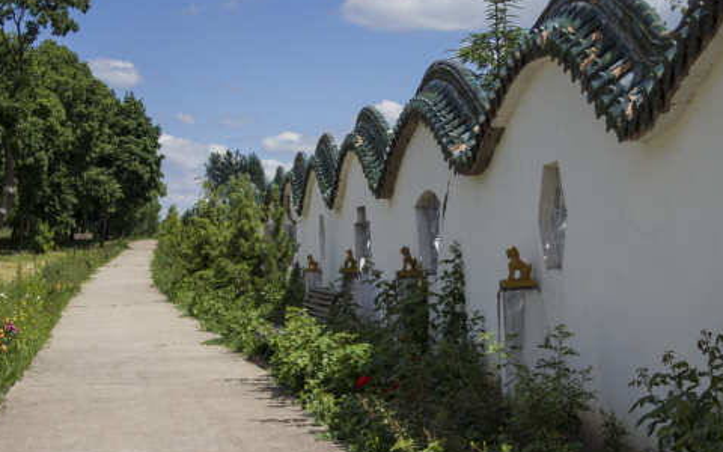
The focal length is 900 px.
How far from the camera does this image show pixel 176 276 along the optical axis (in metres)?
26.4

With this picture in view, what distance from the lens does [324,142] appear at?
17.9 metres

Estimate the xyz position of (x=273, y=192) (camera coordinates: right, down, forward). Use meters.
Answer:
(-2.57, -0.99, 26.22)

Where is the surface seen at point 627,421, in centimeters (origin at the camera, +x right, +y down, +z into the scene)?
(177, 130, 595)

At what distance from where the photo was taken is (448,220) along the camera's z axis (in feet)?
33.9

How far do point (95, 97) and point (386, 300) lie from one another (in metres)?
45.0

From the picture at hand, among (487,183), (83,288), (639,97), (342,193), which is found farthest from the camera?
(83,288)

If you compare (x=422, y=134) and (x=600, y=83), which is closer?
(x=600, y=83)

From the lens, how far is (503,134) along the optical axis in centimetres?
842

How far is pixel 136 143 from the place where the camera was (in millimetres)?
58726

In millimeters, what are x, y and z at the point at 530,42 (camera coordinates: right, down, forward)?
(1356, -1464, 7154)

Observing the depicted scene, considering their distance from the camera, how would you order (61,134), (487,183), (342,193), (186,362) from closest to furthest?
(487,183) < (186,362) < (342,193) < (61,134)

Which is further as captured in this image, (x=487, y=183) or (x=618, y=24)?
(x=487, y=183)

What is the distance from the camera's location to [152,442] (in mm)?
7775

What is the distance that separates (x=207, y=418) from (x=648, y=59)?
5477mm

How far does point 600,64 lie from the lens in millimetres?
6090

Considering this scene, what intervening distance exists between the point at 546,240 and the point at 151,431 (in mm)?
3940

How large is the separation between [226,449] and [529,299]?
2.83 m

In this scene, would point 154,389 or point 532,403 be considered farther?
point 154,389

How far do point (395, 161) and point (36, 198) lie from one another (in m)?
36.2

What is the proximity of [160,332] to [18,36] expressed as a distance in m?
26.5

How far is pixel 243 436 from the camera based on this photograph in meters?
7.97

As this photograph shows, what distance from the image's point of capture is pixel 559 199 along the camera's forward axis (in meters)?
7.47
